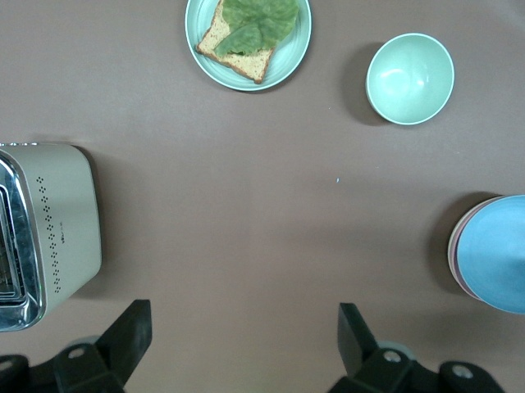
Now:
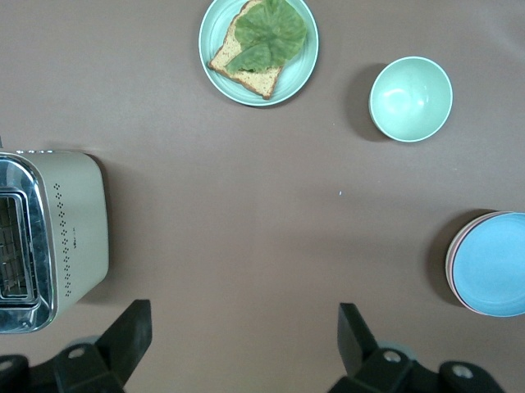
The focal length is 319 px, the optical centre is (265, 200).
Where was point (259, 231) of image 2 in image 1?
[255, 221]
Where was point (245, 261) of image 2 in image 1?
[241, 252]
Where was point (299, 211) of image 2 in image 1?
[295, 200]
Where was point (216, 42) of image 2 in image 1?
[203, 24]
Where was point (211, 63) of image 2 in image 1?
[199, 46]
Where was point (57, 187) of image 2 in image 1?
[40, 180]
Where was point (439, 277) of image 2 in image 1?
[441, 264]
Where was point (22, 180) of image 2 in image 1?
[2, 174]
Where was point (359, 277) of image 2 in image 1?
[359, 266]
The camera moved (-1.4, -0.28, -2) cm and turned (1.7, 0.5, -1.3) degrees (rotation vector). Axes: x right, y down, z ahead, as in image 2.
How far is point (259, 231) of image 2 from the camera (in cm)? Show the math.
Same point in image 1: (255, 221)
Lens distortion: small
With the camera's turn undone = (255, 221) rotated by (-1.7, -0.5, 1.3) degrees = (252, 230)
Shift in x = 252 - 259 = -7 px, too small to triangulate
Depth by eye ≈ 59.6 cm
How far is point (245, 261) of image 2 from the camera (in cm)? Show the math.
Same point in image 1: (241, 252)
Lens distortion: small
With the camera's turn undone = (241, 252) rotated by (-1.7, -0.5, 1.3) degrees = (237, 261)
Shift in x = 237 - 245 = -8 px, too small to triangulate
Depth by eye ≈ 60.5 cm
